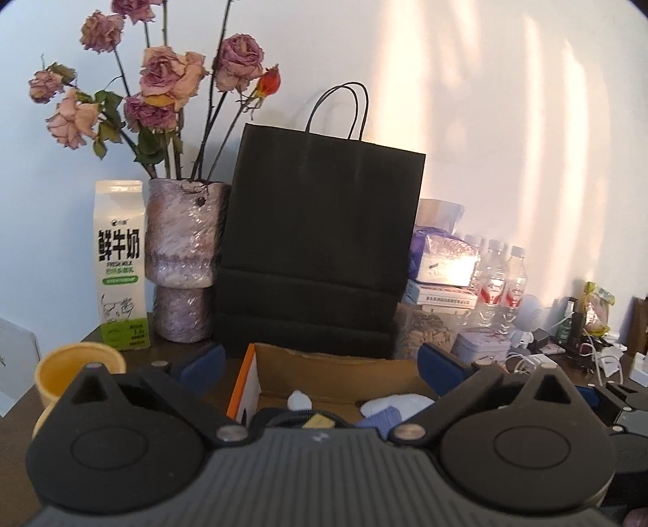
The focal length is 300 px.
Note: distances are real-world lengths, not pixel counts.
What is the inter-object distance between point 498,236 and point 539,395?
569mm

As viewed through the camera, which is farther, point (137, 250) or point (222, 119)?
point (222, 119)

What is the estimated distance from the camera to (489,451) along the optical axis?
0.047 m

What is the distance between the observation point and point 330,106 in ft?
1.505

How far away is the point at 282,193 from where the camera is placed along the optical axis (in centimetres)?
38.7

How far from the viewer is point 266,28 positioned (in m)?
0.406

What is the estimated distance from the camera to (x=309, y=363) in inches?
13.17

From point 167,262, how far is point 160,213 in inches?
2.67

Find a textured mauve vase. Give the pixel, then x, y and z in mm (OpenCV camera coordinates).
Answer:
(185, 259), at (-184, -14, 381)

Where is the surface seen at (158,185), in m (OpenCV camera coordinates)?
(-0.216, -0.113, 0.349)

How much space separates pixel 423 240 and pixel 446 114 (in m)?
0.283

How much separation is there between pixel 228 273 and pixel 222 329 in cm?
8.5

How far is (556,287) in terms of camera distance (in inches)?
23.53

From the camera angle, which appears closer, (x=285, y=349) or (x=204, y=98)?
(x=285, y=349)

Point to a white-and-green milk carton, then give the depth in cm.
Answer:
(121, 263), 32.9 cm

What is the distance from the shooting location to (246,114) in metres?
0.446

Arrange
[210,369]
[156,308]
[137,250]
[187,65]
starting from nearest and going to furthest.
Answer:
[210,369] → [187,65] → [137,250] → [156,308]

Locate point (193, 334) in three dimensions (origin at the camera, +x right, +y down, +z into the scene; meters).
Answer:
(-0.195, 0.097, 0.425)

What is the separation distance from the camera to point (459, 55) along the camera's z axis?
0.446 m

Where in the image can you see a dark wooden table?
[20, 407]
